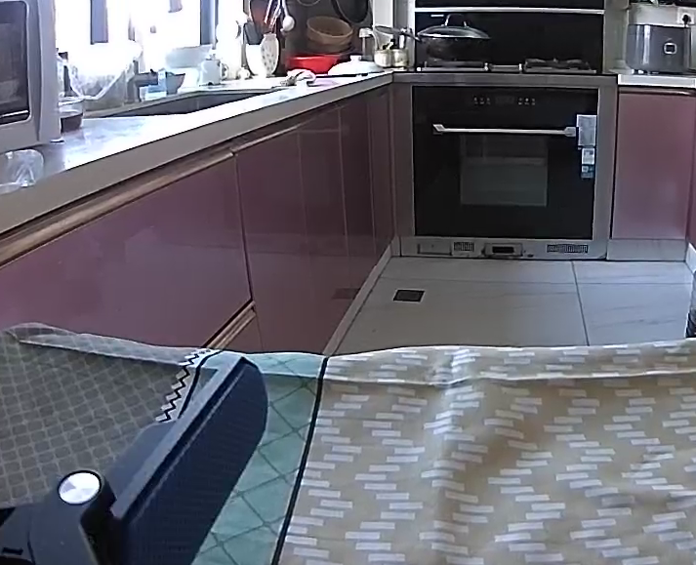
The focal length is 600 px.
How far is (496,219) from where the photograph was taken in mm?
2470

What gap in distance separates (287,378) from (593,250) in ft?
7.504

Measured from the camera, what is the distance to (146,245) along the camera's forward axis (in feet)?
2.869

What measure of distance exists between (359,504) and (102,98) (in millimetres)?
1362

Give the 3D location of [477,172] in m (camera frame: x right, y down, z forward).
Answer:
(0.532, -0.454, 2.408)

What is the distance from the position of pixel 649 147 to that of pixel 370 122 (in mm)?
1132

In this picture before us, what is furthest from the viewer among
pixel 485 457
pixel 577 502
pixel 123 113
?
pixel 123 113

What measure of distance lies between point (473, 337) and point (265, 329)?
0.857m

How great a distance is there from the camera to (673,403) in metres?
0.319

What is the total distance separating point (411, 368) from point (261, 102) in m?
1.092

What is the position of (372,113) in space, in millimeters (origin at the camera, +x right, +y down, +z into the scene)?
(84, -652, 2280)

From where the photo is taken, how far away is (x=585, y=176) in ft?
7.474

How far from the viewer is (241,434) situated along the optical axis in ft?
0.372

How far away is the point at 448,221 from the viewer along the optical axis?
8.303ft

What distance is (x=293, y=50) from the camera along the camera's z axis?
253.3cm

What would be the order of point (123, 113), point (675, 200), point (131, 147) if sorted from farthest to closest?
point (675, 200), point (123, 113), point (131, 147)

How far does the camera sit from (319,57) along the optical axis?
2438 millimetres

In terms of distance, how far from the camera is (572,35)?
95.25 inches

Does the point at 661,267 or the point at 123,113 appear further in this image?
the point at 661,267

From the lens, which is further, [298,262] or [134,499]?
[298,262]

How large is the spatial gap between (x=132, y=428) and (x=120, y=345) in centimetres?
9.2

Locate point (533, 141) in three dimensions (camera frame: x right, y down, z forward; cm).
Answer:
(74.0, -56.8, 228.7)

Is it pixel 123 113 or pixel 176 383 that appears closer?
pixel 176 383
